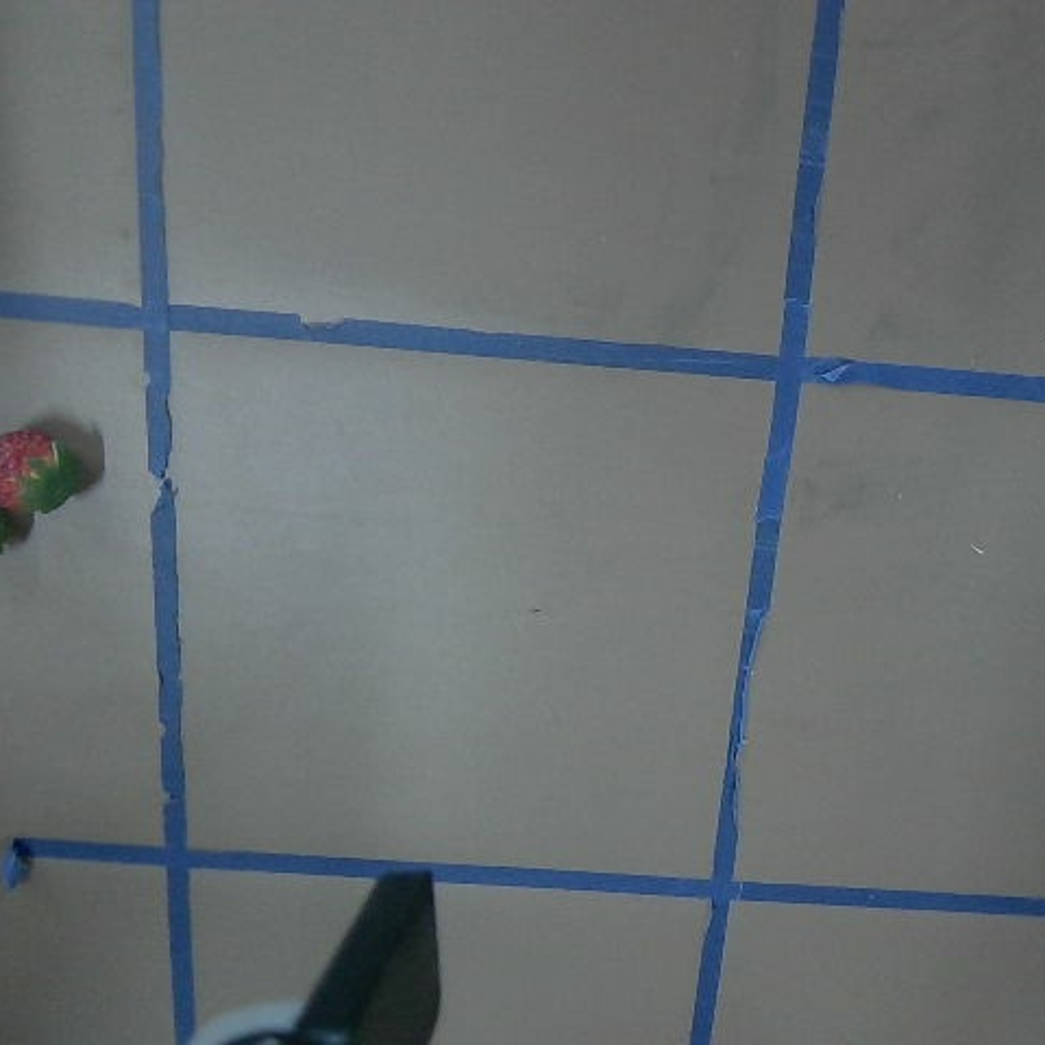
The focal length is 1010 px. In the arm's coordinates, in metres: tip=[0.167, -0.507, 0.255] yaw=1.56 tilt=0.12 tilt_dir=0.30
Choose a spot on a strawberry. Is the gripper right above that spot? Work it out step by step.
Strawberry: at (31, 473)
Where the gripper would land: (673, 534)
Gap right in the image ≈ -0.236 m
Gap up in the image ≈ 0.035 m
Image right, in the arm's axes = (cos(yaw), sin(yaw)) = (cos(1.56), sin(1.56)) = (0.011, 1.000)
Image up, in the arm's axes = (-sin(yaw), cos(yaw)) = (-1.000, 0.011)
Move = gap right × image right + gap up × image up = -0.236 × (0.011, 1.000) + 0.035 × (-1.000, 0.011) = (-0.038, -0.236) m
New position = tip + move = (0.167, -0.507) + (-0.038, -0.236) = (0.129, -0.743) m
Length of the move = √((-0.038)² + (-0.236)²) = 0.239 m
Lined up (within 0.02 m)? 0.239 ≥ 0.02, so no
